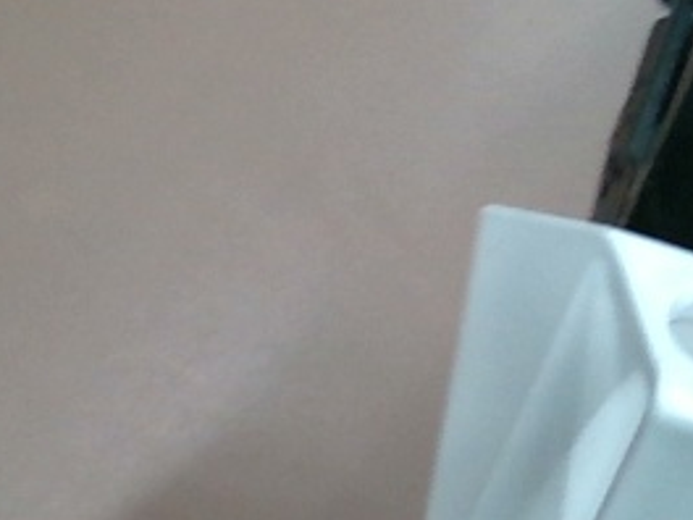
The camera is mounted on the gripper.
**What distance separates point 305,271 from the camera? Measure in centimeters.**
71

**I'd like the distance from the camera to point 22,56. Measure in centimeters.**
72

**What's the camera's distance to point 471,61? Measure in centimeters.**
86

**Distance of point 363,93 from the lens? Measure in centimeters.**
81

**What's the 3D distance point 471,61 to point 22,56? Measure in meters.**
0.36

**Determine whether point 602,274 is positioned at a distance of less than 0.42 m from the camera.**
yep

